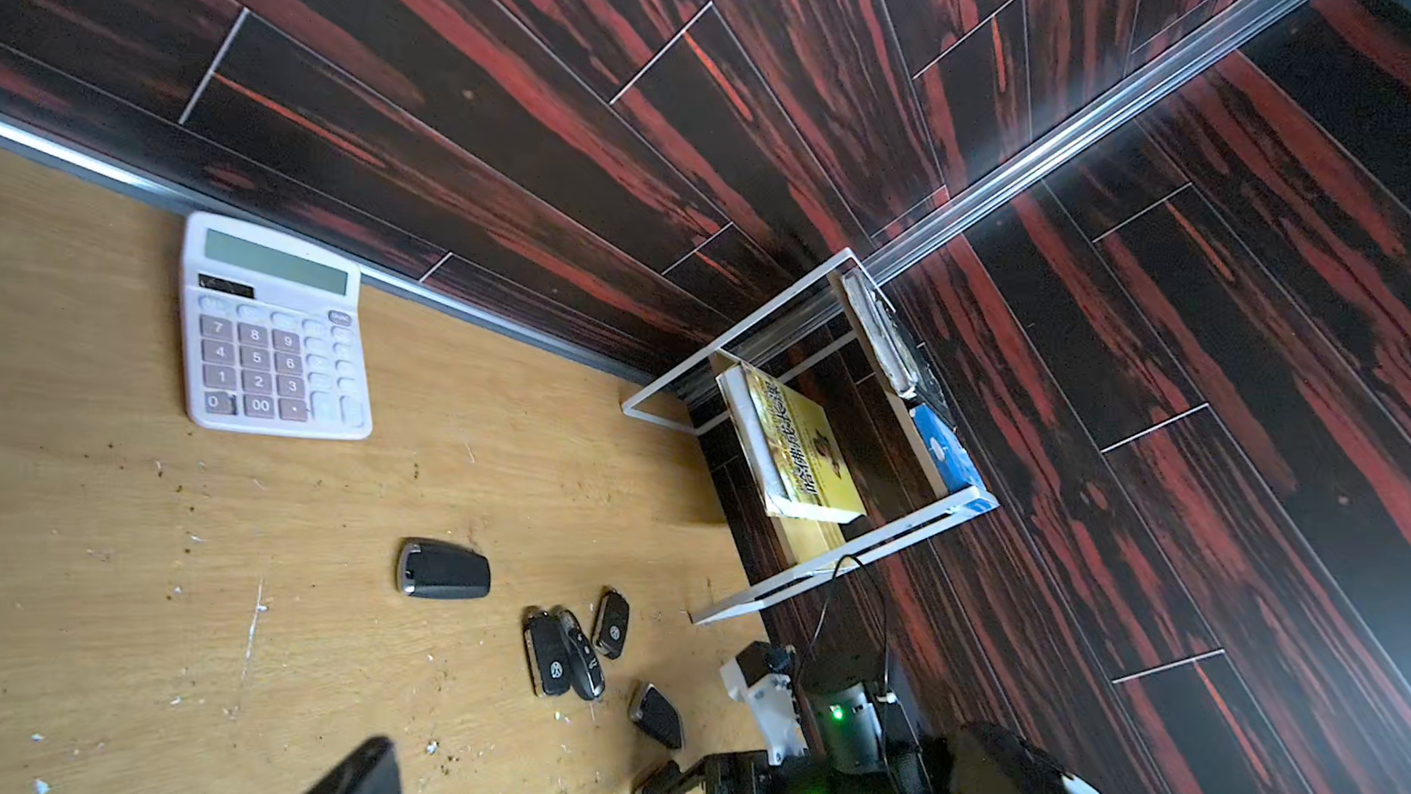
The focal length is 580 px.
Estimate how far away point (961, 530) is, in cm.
77.1
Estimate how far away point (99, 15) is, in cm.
35.6
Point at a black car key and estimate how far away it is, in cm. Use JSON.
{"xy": [614, 609], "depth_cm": 59.8}
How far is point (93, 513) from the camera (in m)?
0.318
